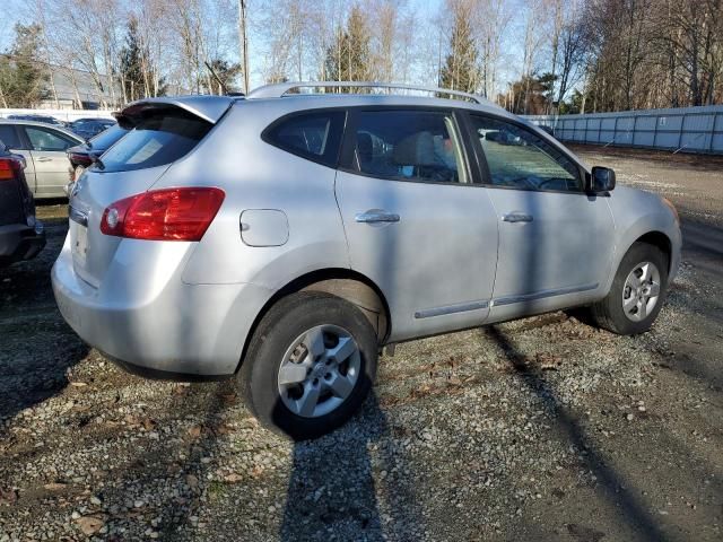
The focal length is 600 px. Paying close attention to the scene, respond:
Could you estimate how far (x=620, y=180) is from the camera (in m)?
18.4

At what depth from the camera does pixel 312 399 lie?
3172 millimetres

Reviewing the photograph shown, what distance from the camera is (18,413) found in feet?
11.3

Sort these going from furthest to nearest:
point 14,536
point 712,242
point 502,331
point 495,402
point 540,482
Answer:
1. point 712,242
2. point 502,331
3. point 495,402
4. point 540,482
5. point 14,536

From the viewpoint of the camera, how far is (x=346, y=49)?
2196 inches

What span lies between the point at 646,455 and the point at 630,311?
6.00ft

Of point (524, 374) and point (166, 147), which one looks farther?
point (524, 374)

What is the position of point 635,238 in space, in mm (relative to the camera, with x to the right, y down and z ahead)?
(2057, -242, 4488)

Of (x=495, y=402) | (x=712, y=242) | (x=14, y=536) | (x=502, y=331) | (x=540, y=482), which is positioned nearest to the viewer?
(x=14, y=536)

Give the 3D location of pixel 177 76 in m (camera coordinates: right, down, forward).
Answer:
(-16.53, -17.55, 53.84)

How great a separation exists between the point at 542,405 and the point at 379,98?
2088 millimetres

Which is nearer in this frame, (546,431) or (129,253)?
(129,253)

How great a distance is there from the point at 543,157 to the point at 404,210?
1453 mm

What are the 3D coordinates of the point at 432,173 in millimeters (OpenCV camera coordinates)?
(422, -584, 3572)

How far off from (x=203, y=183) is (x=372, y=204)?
2.92 feet

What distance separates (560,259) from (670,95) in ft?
191

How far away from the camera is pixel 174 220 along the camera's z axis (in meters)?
2.75

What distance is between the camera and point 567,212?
13.4 ft

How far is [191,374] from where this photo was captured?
290cm

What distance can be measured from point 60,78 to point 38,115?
35.1m

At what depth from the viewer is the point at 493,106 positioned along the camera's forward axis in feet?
13.2

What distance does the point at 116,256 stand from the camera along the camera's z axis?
112 inches
